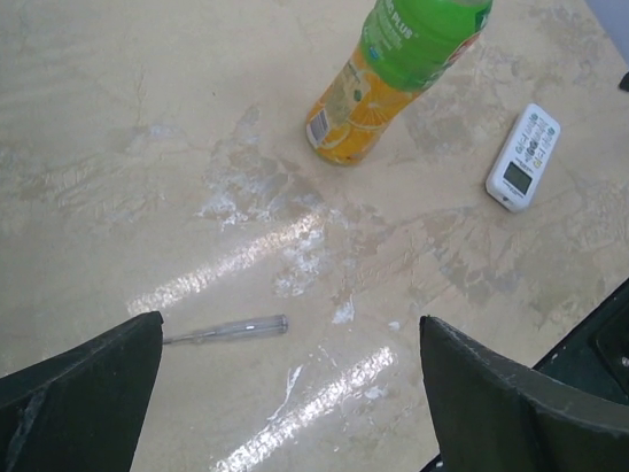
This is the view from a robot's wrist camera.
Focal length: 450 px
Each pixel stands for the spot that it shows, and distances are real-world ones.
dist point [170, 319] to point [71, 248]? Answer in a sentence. Going straight from point [170, 319] to point [71, 248] covers 8.6 cm.
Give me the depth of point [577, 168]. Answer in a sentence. The range from the camera to point [577, 168] is 52.1 cm.
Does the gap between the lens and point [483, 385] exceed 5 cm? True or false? True
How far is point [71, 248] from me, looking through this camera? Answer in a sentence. The camera sees point [71, 248] at a depth of 31.6 cm.
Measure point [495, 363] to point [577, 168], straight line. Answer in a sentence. The distance from point [495, 363] to point [577, 168] is 50.9 cm.
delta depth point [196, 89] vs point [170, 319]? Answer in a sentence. The range offset of point [196, 89] beyond point [170, 319] is 6.3 cm.
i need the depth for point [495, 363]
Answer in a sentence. From the lens, point [495, 363] is about 10.0 cm away.
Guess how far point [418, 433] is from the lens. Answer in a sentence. In this image, the depth of point [418, 433] is roughly 36.0 cm.
